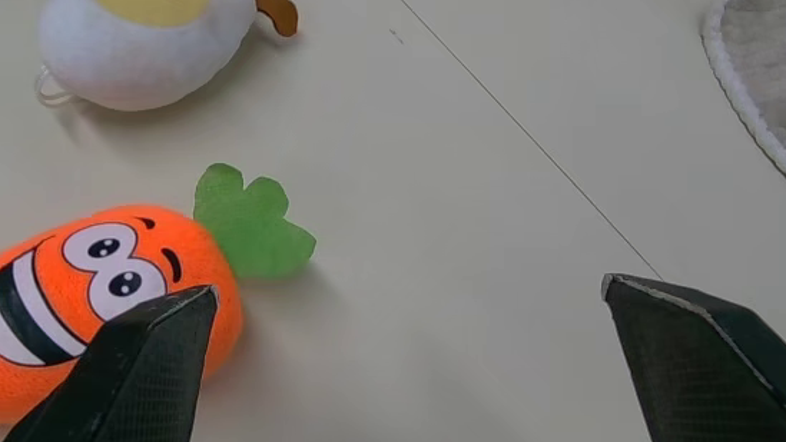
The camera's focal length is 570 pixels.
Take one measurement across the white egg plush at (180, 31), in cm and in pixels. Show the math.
True span ~ 12.8 cm
Opposite edges: (39, 31), (295, 31)
Span in pixels = 295 - 39 = 256 px
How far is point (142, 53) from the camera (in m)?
0.23
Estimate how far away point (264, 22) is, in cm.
32.2
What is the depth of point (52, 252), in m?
0.17
